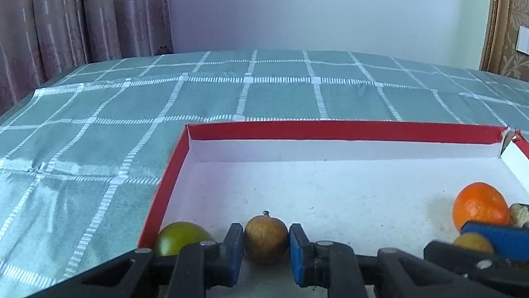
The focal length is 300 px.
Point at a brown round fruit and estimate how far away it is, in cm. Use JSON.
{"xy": [266, 239], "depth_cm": 14.3}
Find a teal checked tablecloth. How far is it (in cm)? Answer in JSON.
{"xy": [117, 129], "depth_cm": 28.9}
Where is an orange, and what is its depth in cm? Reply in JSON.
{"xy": [480, 207], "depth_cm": 15.6}
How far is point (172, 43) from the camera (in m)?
1.170
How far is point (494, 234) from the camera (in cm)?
12.9
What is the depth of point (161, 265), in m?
0.093
